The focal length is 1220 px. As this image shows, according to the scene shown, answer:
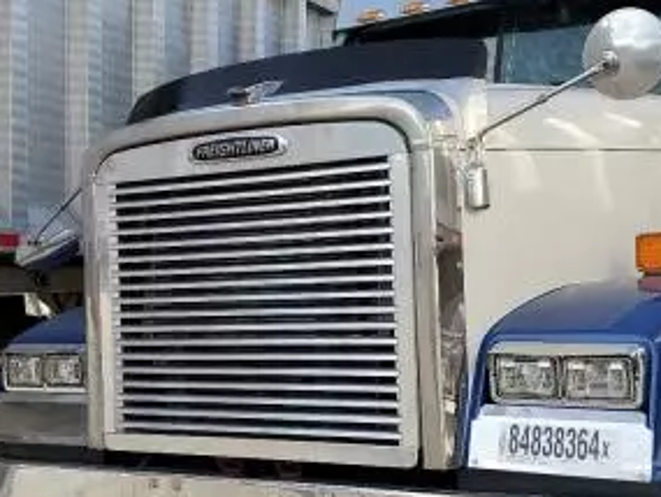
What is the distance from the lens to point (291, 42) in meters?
10.6

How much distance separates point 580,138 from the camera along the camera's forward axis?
12.2ft

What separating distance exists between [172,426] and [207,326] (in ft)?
1.06

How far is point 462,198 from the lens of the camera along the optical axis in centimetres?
322

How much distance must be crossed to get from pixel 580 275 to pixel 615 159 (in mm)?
427

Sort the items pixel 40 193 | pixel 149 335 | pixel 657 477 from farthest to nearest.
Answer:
1. pixel 40 193
2. pixel 149 335
3. pixel 657 477

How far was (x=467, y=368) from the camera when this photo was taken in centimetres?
315

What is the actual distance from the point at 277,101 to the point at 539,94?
754 mm

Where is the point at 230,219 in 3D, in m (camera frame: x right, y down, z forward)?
(-0.28, -0.08, 3.40)

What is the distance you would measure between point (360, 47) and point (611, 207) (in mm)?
958

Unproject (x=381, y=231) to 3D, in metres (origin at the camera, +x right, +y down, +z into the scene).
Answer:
(0.13, -0.04, 3.15)

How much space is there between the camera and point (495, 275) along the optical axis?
10.9 feet

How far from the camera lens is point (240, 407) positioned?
3387 mm

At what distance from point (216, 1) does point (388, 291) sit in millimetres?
6758

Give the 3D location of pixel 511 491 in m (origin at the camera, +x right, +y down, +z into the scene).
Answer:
(0.44, 0.59, 2.99)

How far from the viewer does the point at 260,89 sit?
3.95m

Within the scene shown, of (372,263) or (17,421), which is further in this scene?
(17,421)

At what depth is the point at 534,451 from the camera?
293 cm

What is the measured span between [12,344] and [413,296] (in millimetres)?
1577

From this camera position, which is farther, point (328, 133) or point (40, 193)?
point (40, 193)

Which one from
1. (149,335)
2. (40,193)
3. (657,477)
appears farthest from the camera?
(40,193)

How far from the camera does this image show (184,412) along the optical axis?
138 inches

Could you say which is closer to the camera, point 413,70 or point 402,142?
point 402,142
